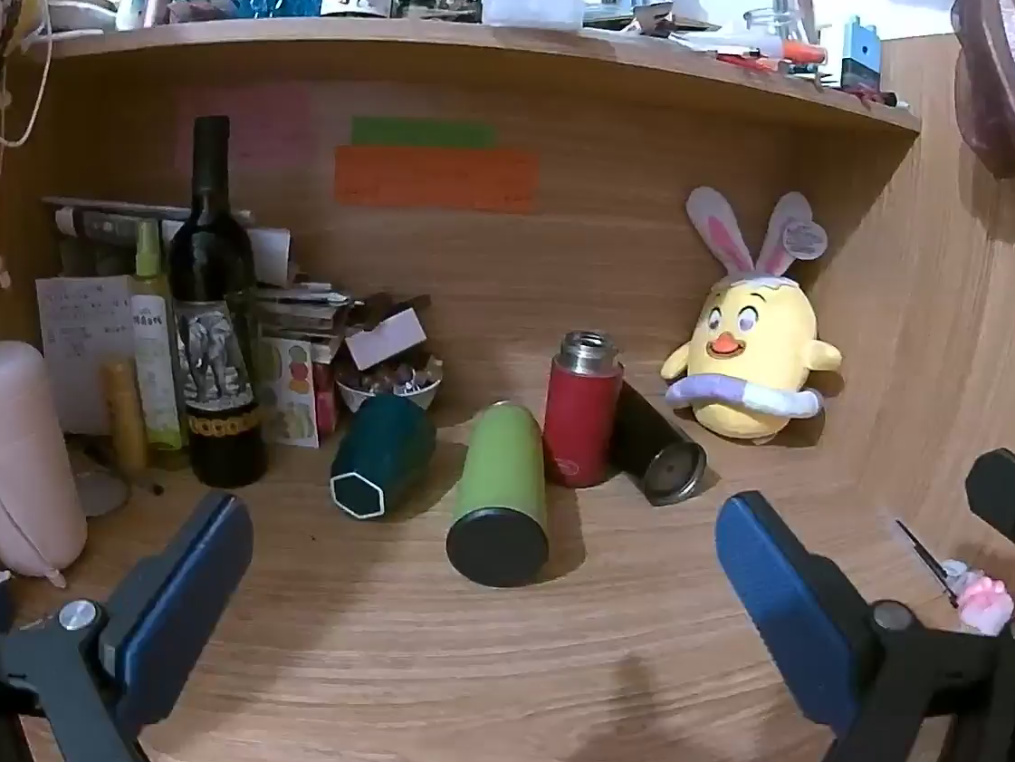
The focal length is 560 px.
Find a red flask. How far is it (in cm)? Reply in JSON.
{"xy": [581, 409], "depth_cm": 44.6}
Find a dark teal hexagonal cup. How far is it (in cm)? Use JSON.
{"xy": [382, 456], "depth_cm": 39.9}
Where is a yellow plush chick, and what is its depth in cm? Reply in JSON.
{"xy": [752, 356], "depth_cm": 51.0}
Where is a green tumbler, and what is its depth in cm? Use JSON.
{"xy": [502, 494], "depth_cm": 34.7}
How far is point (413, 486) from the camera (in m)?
0.46
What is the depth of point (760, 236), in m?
0.60
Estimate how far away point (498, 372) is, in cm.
63.2
